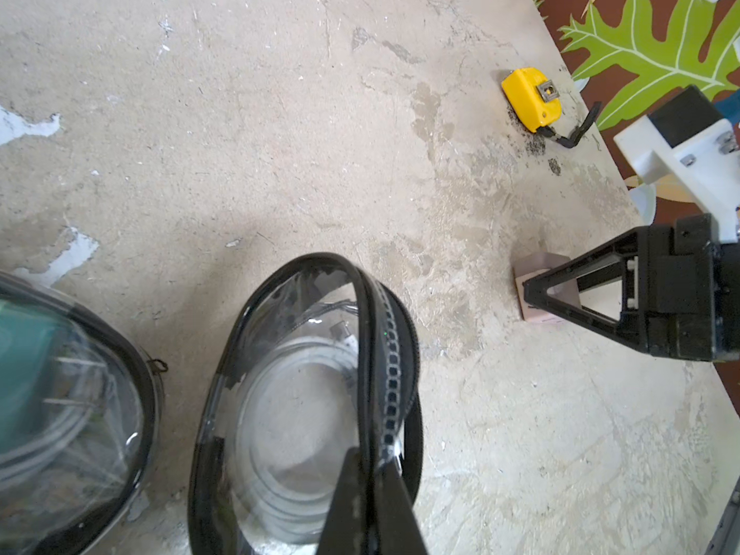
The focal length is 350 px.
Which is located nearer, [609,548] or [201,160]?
[201,160]

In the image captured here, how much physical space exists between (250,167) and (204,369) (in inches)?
4.07

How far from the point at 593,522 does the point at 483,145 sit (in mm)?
277

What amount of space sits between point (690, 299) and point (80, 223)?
27.9cm

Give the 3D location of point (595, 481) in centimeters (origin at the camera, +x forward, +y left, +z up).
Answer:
(25.6, -16.0, -13.5)

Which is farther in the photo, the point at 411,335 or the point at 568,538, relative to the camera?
the point at 568,538

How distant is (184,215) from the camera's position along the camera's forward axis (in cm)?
17.2

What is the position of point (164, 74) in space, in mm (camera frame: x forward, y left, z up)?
(188, 111, 103)

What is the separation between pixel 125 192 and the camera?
6.39 inches

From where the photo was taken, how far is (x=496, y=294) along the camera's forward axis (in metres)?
0.262

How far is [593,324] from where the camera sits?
0.216 m

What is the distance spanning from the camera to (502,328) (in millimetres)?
255

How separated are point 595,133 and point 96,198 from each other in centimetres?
50.5

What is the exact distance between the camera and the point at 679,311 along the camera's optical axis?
17.2 centimetres

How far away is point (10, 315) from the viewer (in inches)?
4.14

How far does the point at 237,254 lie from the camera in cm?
17.9

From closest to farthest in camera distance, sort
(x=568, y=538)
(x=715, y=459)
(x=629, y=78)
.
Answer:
(x=568, y=538) < (x=715, y=459) < (x=629, y=78)
